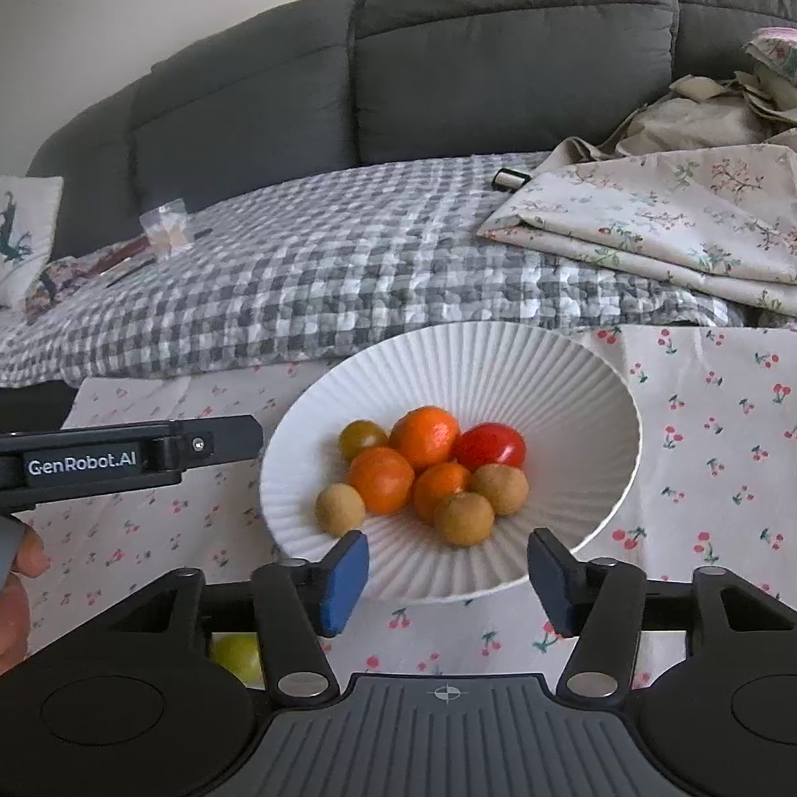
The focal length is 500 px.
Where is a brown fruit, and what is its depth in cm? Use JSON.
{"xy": [464, 518], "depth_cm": 22.5}
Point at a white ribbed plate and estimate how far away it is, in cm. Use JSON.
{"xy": [527, 378], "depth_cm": 31.5}
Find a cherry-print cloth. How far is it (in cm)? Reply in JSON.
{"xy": [787, 464], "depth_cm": 23.9}
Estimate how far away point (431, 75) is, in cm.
69.7
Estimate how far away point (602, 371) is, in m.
0.28
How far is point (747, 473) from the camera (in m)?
0.25
